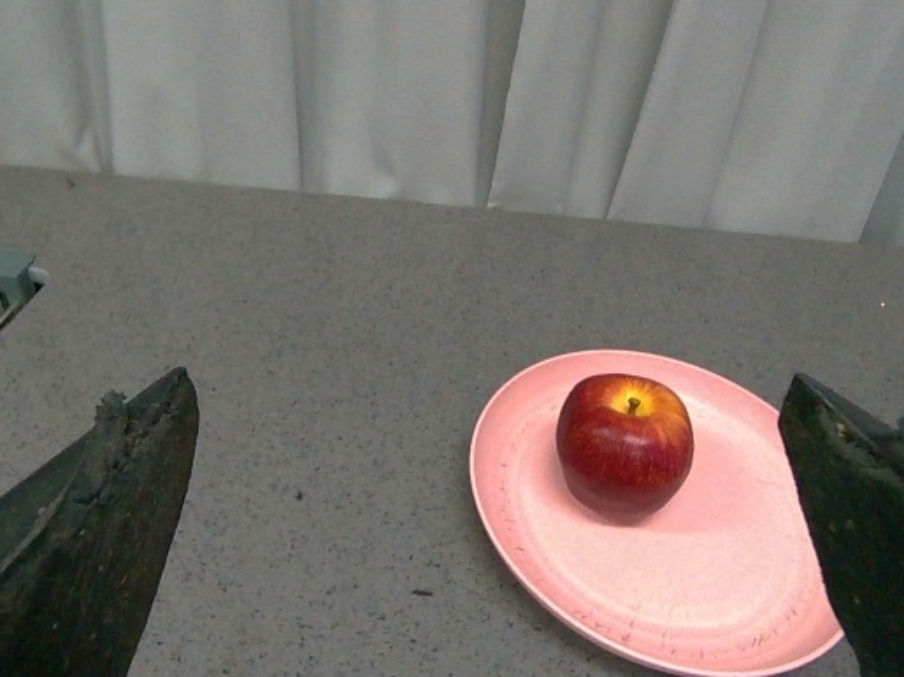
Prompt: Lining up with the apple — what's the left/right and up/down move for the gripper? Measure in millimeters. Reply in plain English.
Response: It needs 103 mm to the right and 201 mm down.

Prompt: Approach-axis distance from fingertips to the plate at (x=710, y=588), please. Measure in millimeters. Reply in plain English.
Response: Roughly 163 mm.

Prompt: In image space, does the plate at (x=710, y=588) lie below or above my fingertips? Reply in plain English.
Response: In the image, the plate at (x=710, y=588) is below the fingertips.

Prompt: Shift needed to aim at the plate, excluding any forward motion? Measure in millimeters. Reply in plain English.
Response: Jog 151 mm to the right and 277 mm down.

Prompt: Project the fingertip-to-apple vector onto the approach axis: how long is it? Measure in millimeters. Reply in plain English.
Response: That'd be 209 mm.

